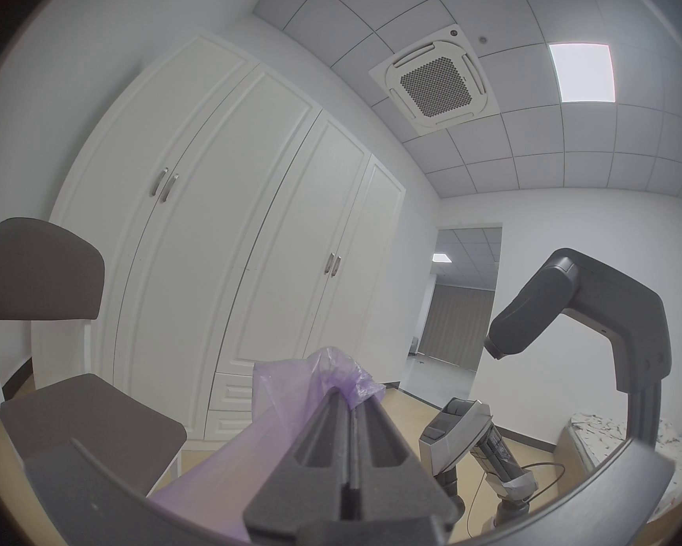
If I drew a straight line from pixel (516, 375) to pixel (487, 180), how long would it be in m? approximately 2.39 meters
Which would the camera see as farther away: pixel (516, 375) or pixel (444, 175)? pixel (444, 175)
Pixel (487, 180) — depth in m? approximately 2.20 meters
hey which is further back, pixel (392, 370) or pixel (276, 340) pixel (392, 370)
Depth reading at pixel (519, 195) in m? approximately 2.01 meters
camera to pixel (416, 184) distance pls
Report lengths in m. approximately 2.50 meters
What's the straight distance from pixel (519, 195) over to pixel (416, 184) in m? approximately 1.41 meters
